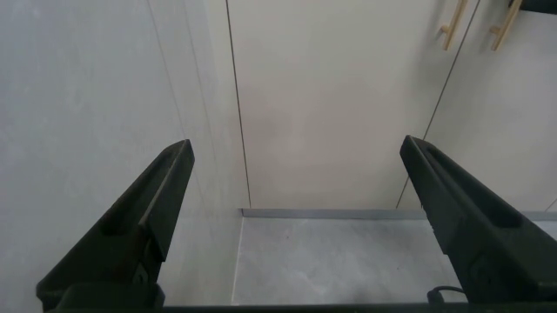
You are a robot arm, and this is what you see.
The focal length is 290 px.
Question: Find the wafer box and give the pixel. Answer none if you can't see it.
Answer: none

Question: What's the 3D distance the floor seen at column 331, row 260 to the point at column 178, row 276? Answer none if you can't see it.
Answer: 52.5 cm

